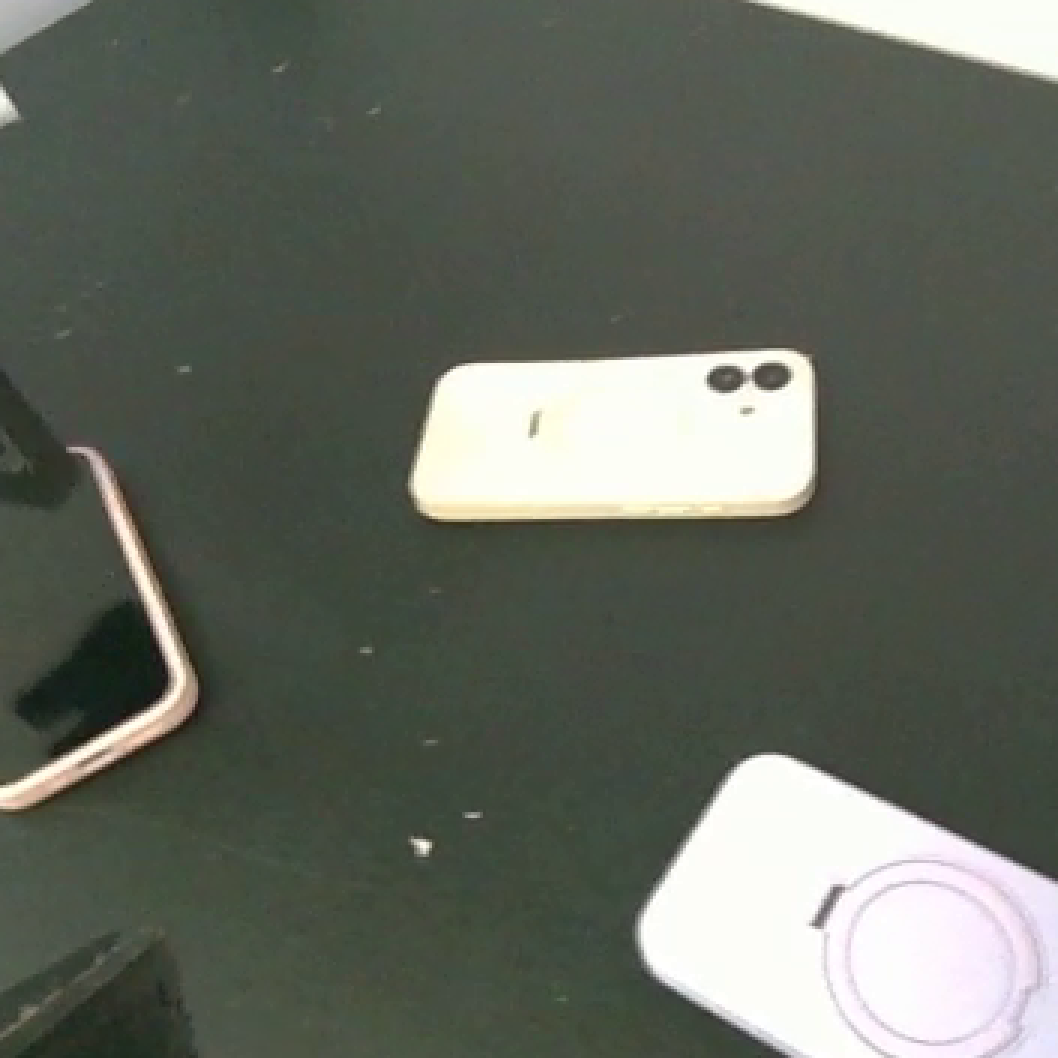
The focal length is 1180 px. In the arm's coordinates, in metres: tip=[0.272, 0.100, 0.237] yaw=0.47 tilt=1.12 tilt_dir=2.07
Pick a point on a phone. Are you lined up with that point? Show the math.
Phone: at (1020, 1020)
Spot straight below the gripper: below the image
Error right in the image ≈ 0.070 m
Error up in the image ≈ 0.065 m
Image right, in the arm's axes = (cos(yaw), sin(yaw)) = (cos(0.47), sin(0.47)) = (0.892, 0.453)
Image up, in the arm's axes = (-sin(yaw), cos(yaw)) = (-0.453, 0.892)
Move = error right × image right + error up × image up = 0.070 × (0.892, 0.453) + 0.065 × (-0.453, 0.892) = (0.033, 0.090) m
New position = tip + move = (0.272, 0.100) + (0.033, 0.090) = (0.305, 0.190) m
Length of the move = √(0.033² + 0.090²) = 0.096 m
Lined up (within 0.02 m)? 0.096 ≥ 0.02, so no
